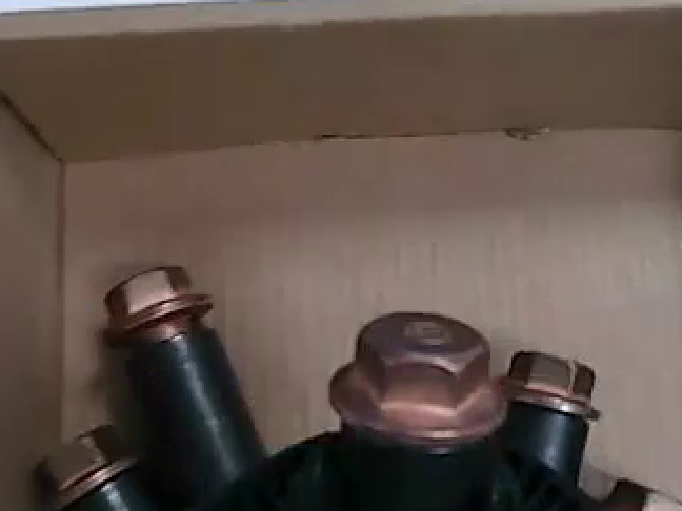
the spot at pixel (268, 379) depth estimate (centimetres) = 18.9
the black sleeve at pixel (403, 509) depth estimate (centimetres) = 11.8
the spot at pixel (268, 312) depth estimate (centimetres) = 19.2
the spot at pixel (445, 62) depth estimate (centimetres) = 16.7
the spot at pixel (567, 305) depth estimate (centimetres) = 19.0
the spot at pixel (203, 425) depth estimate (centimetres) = 16.9
